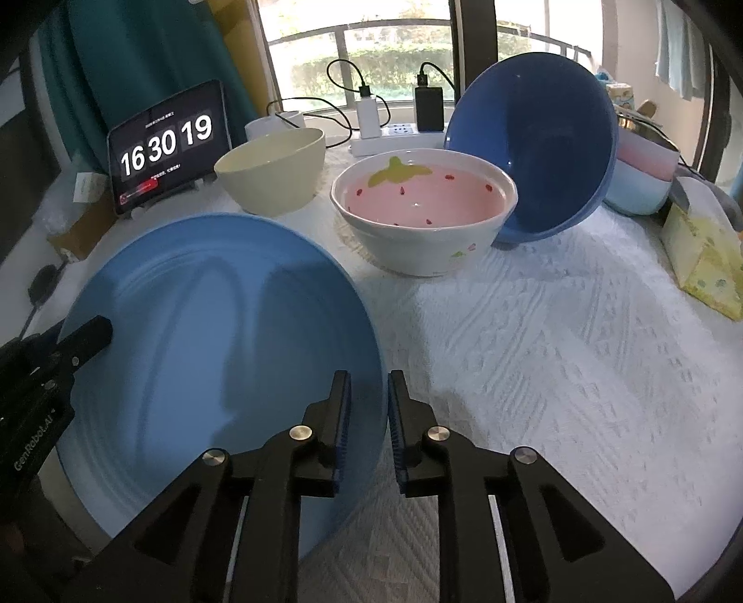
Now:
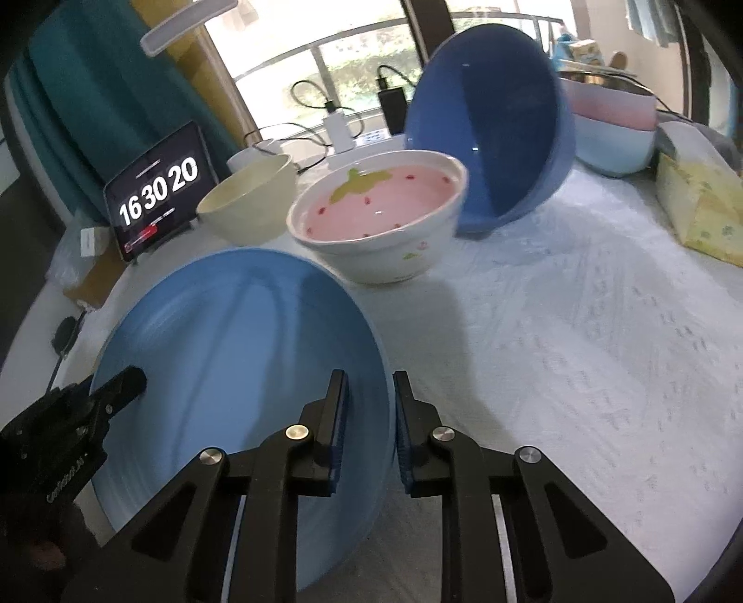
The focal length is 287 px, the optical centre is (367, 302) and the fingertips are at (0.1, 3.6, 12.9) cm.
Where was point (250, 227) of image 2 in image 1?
[266, 196]
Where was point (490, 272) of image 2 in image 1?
[517, 282]
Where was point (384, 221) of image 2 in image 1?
[419, 215]
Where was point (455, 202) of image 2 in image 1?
[508, 213]
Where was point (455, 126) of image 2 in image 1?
[492, 138]
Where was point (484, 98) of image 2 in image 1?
[526, 119]
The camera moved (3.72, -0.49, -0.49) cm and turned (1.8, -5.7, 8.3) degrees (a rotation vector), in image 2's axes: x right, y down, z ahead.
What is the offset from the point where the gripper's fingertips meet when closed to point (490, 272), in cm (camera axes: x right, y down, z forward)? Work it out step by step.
In image 1: (517, 282)
Lens distortion: too large to triangulate
Estimated depth ≈ 17.0 cm
Right of the camera ≈ 7.9 cm
Down from the camera ≈ -1.9 cm
Offset = (right, down, depth) - fingertips = (7.9, -1.9, 17.0) - (0.1, 3.6, 12.9) = (7.8, -5.5, 4.1) cm
Between the fingers? no
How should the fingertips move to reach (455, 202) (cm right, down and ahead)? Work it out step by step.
In image 1: (508, 213)
Lens distortion: too large to triangulate
Estimated depth ≈ 13.5 cm
Right of the camera ≈ 4.5 cm
Down from the camera ≈ -5.2 cm
Offset = (right, down, depth) - fingertips = (4.5, -5.2, 13.5) - (0.1, 3.6, 12.9) = (4.4, -8.8, 0.6) cm
Between the fingers? no
